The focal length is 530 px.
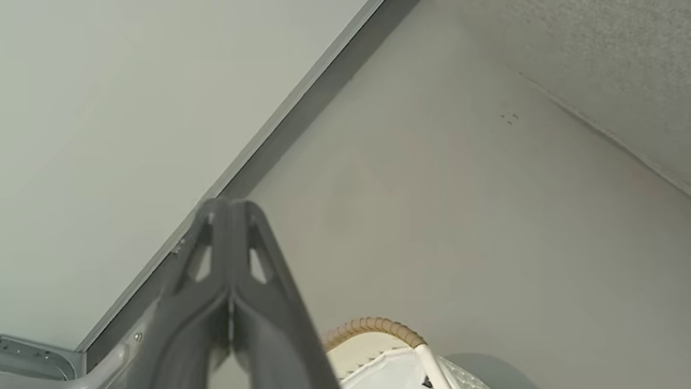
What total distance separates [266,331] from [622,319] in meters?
0.472

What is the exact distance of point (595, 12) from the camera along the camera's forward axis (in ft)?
0.842

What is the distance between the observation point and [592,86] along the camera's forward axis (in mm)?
313

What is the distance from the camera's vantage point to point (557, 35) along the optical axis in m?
0.298

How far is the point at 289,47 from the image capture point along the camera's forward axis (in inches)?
28.68

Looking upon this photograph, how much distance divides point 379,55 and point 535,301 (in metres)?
0.417

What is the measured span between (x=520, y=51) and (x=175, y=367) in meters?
0.353

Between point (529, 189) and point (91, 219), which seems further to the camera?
point (91, 219)

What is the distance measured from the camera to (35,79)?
0.600 m

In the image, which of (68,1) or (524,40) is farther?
(68,1)

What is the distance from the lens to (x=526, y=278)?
542 mm

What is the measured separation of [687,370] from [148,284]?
769mm

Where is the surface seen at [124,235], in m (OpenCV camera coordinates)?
(-0.354, 0.069, 0.809)

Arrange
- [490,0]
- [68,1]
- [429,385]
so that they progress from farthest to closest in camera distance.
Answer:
[68,1], [429,385], [490,0]

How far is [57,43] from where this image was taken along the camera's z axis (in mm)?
586

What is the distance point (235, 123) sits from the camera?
76.7cm

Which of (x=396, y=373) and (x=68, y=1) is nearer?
(x=396, y=373)

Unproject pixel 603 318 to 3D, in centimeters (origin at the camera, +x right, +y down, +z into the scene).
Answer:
(20.4, 10.0, 49.1)

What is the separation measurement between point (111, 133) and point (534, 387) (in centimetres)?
57.1

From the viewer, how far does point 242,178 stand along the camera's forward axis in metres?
0.916

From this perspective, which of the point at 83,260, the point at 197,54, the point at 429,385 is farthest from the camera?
the point at 83,260

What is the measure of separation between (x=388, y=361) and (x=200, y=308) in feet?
1.362

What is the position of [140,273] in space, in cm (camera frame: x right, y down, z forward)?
(-35.3, 14.2, 87.7)
